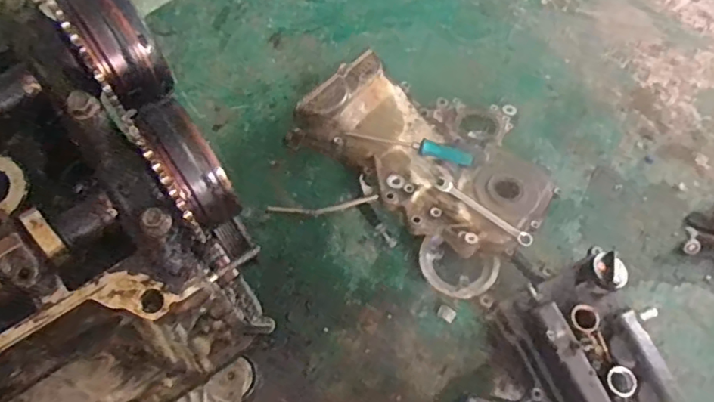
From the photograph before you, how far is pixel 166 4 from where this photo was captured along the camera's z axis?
1079mm

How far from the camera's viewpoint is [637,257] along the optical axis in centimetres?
86.5

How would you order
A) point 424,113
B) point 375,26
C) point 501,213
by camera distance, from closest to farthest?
point 501,213, point 424,113, point 375,26

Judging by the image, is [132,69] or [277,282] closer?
[132,69]

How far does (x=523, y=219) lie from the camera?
2.695ft

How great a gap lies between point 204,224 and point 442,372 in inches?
22.28

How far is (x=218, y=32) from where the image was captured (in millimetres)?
1053

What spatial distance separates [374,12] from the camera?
3.529 ft

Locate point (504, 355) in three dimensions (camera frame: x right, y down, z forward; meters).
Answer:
(0.211, 0.221, 0.792)

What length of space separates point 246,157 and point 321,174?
0.144 m

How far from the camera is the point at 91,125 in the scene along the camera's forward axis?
317 mm

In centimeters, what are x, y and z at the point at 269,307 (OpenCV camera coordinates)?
(-13.1, 16.0, 82.9)

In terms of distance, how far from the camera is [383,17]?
107.3cm

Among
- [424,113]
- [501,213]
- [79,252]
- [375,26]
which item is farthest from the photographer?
[375,26]

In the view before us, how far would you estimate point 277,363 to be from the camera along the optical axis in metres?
0.796

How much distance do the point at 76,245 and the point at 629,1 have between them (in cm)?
113.8

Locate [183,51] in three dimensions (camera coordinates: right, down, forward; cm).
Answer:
(-32.2, -27.8, 102.6)

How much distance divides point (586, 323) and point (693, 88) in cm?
56.0

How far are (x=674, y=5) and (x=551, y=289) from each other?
71.1 cm

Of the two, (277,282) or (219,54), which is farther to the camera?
(219,54)

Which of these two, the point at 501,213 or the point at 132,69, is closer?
the point at 132,69

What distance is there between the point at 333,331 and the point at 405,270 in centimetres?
14.4

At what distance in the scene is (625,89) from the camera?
3.319ft
